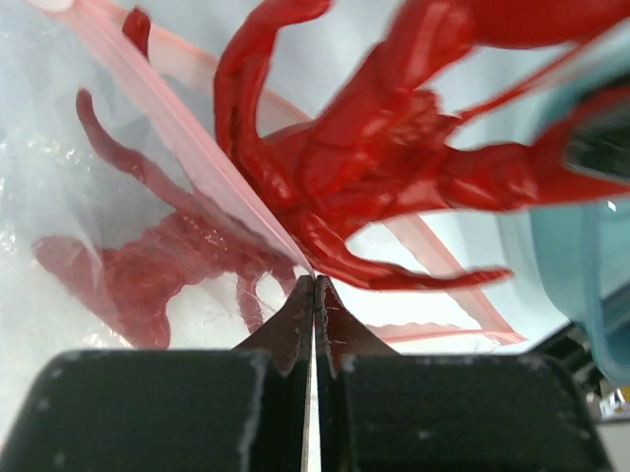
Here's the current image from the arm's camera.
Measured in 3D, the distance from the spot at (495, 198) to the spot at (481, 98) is 5.5 in.
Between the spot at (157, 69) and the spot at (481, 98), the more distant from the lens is the spot at (481, 98).
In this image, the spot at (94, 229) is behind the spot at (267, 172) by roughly 2.0 in.
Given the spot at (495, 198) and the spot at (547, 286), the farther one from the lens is the spot at (547, 286).
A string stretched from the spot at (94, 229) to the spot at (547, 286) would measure 12.9 in.
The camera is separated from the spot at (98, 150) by 7.2 in.
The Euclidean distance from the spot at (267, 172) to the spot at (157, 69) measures 3.4 in.
